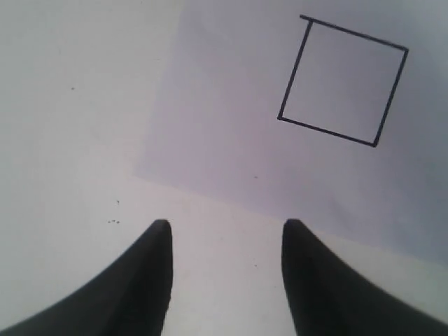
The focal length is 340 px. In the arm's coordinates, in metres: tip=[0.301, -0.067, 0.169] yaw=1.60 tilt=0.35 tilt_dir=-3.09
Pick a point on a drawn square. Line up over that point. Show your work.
Drawn square: at (343, 80)
Spot straight below the gripper: (226, 190)
Gap right in the picture: about 0.092 m
Gap up in the picture: about 0.087 m
Picture right, in the arm's axes = (cos(yaw), sin(yaw)) = (cos(1.60), sin(1.60)) = (-0.029, 1.000)
Picture up, in the arm's axes = (-sin(yaw), cos(yaw)) = (-1.000, -0.029)
Move = gap right * picture right + gap up * picture up = 0.092 * (-0.029, 1.000) + 0.087 * (-1.000, -0.029) = (-0.090, 0.089) m
New position = tip + move = (0.301, -0.067) + (-0.090, 0.089) = (0.211, 0.022) m
Distance to move = sqrt((-0.090)^2 + 0.089^2) = 0.127 m
Lined up before the move (within 0.02 m)? 0.127 >= 0.02, so no
